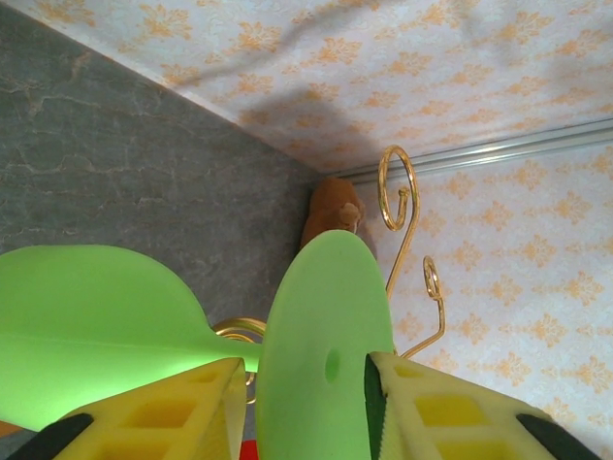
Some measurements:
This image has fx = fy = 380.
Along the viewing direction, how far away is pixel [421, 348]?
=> Pixel [421, 348] appears at a camera distance of 77.2 cm.
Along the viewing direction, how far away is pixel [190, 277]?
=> Pixel [190, 277] appears at a camera distance of 50.5 cm.
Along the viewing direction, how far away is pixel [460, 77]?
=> Pixel [460, 77] appears at a camera distance of 50.9 cm.
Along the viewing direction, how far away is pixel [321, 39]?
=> Pixel [321, 39] appears at a camera distance of 42.3 cm.
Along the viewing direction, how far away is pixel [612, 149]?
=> Pixel [612, 149] appears at a camera distance of 65.9 cm.
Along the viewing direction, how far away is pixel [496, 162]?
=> Pixel [496, 162] appears at a camera distance of 75.1 cm.
